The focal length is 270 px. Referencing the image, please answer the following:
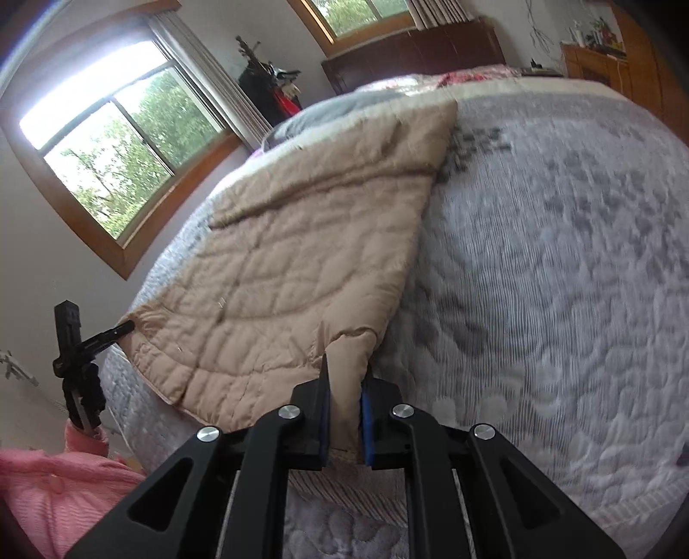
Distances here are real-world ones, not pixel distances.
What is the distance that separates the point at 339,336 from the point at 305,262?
0.15 metres

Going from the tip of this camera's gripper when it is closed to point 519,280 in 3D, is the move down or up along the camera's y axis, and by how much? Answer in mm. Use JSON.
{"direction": "up", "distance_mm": 47}

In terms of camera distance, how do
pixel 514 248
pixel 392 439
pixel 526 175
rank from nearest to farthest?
pixel 392 439 → pixel 514 248 → pixel 526 175

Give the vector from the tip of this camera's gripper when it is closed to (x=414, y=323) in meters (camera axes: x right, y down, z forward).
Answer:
(0.050, -0.015, 0.062)

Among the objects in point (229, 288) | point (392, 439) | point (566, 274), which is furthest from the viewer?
point (229, 288)

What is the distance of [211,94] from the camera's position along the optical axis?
1427 millimetres

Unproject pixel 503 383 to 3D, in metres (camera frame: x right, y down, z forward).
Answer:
(0.098, 0.055, 0.136)

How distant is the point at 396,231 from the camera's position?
22.6 centimetres

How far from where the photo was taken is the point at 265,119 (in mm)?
1821

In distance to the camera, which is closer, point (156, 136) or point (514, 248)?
point (514, 248)

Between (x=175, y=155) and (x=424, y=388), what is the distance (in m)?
2.10

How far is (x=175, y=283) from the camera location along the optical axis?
1.405ft

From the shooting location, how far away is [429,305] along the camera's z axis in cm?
19.3

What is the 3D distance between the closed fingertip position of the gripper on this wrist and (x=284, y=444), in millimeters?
66

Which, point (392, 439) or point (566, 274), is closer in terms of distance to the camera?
point (392, 439)

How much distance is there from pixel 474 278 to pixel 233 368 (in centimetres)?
22.5

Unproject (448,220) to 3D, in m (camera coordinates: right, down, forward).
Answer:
(0.099, -0.071, 0.232)

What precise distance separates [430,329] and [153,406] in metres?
0.40

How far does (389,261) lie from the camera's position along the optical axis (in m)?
0.20

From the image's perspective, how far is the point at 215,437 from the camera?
6.2 centimetres

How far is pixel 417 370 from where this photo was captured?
0.558 feet

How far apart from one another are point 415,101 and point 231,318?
634 mm

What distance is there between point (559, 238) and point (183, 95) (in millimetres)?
2496

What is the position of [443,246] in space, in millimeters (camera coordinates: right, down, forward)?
(86, -42, 217)

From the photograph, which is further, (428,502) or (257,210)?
(257,210)

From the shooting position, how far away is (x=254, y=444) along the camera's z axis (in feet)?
0.20

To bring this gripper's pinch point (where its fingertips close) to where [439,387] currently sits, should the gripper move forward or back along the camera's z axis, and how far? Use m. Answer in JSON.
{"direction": "forward", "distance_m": 0.027}
